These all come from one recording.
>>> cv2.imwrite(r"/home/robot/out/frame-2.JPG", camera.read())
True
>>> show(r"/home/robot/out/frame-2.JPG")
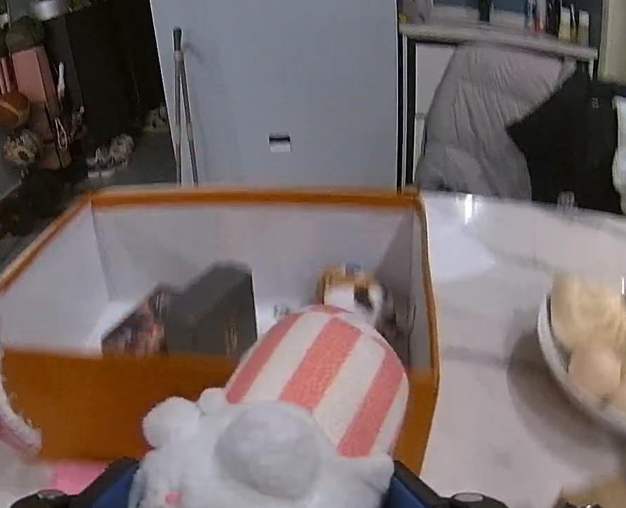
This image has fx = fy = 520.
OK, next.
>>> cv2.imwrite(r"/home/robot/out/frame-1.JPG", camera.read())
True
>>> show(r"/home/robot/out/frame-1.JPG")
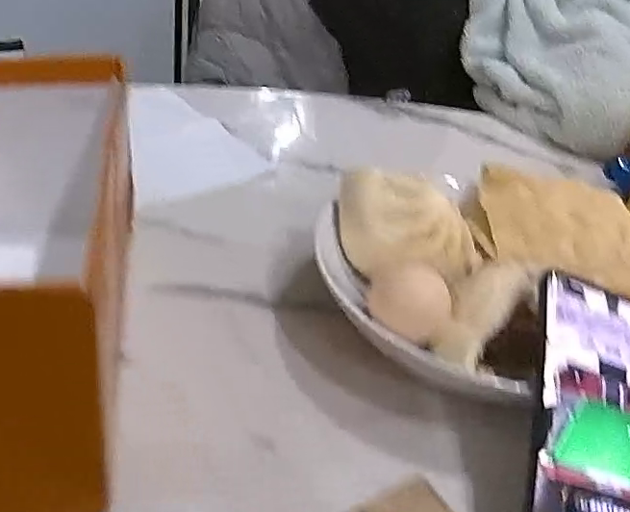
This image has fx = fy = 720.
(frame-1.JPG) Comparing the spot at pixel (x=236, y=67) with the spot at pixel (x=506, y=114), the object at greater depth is the spot at pixel (x=236, y=67).
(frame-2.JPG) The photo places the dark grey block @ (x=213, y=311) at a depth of 0.36 m.
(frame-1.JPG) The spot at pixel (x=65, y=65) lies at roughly 0.37 m from the camera.
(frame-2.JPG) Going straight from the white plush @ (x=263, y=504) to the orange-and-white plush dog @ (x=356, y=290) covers 0.30 m.
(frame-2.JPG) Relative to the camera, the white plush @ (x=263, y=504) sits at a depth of 0.10 m.
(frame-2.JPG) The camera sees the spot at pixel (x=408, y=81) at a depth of 1.93 m.
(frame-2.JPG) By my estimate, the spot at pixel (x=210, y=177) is 2.17 m from the camera.
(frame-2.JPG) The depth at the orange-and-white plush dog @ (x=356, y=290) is 0.39 m.
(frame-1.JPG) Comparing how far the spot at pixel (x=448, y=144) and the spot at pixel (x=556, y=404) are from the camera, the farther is the spot at pixel (x=448, y=144).
